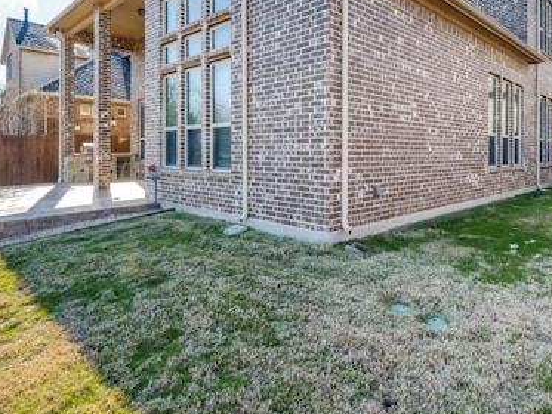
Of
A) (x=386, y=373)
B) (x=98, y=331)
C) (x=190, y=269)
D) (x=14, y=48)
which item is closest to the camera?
(x=386, y=373)

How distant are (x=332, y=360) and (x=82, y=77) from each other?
17.2 metres

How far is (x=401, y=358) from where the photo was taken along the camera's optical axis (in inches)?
109

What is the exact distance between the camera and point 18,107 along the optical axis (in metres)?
15.9

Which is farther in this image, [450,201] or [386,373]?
[450,201]

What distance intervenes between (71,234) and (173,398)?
4.57 meters

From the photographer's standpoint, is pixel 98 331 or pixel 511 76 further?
pixel 511 76

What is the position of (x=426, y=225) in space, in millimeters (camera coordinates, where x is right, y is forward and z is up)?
(2478, 6751, -265)

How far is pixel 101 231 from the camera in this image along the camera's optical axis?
643 centimetres

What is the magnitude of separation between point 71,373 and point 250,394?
4.02 ft

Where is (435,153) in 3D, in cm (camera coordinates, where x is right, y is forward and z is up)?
(292, 734, 101)

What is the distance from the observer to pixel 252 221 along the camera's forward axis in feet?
20.0

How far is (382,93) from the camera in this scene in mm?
5869

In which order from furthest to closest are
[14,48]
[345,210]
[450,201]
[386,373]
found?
1. [14,48]
2. [450,201]
3. [345,210]
4. [386,373]

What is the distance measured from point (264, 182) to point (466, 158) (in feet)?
16.2

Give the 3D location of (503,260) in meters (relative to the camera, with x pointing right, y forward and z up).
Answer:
(2.71, 4.94, -0.61)

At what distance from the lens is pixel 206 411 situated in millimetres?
2364

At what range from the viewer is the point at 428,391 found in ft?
8.02

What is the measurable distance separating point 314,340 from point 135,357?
48.4 inches

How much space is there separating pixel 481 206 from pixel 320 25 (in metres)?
6.14

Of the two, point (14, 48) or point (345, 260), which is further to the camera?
point (14, 48)

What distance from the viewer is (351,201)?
217 inches

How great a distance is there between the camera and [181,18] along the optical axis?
7.06m
